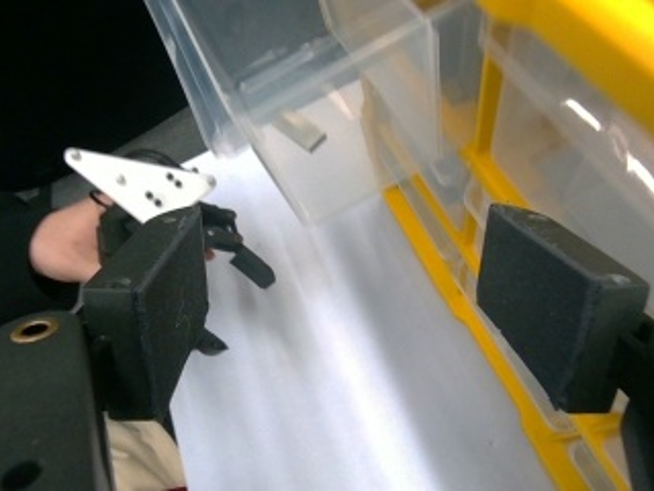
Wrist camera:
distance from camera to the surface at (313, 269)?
Around 440 mm.

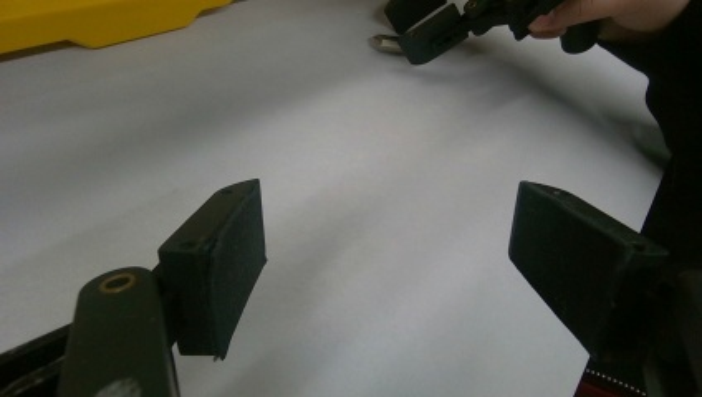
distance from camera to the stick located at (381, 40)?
Around 243 mm.

